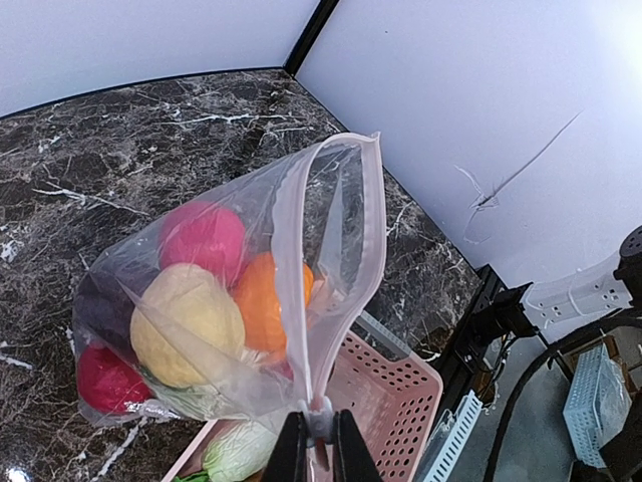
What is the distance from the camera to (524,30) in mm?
498

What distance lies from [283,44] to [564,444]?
1.177m

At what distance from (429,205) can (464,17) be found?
443 mm

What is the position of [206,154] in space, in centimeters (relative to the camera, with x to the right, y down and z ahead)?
(-16.9, -14.0, 52.0)

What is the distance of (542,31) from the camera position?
47.5 cm

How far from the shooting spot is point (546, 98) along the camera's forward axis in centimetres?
52.9

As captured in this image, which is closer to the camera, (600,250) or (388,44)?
(600,250)

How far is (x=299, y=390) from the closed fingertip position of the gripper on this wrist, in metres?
0.012

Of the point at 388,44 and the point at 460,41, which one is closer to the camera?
the point at 460,41

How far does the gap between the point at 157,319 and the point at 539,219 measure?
73.4 centimetres

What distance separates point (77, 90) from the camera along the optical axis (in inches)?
18.35

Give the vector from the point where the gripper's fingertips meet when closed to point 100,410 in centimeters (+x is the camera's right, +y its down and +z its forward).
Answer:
(-18.0, 8.7, 13.5)

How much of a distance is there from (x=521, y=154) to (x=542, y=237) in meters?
0.188

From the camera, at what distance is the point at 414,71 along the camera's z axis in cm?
68.2

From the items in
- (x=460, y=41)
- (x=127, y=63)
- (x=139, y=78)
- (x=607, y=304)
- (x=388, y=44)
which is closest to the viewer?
(x=607, y=304)

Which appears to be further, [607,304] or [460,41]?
[460,41]

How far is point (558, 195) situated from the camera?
585mm

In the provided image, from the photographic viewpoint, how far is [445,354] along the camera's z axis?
52.5 centimetres

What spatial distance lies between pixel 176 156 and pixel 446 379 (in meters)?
0.551

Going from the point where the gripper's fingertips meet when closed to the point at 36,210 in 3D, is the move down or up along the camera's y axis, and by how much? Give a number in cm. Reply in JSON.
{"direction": "up", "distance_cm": 9.4}

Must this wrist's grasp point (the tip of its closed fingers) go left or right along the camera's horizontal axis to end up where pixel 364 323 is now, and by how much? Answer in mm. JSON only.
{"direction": "right", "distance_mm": 56}

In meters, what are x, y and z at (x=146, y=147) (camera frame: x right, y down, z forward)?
(-0.252, -0.145, 0.471)

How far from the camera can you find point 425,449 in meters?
0.403

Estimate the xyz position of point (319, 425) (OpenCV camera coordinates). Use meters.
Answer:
(0.002, 0.052, 0.088)

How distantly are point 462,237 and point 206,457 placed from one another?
0.710m

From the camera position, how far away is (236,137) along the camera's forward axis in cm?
57.6

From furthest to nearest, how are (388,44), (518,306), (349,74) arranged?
1. (349,74)
2. (388,44)
3. (518,306)
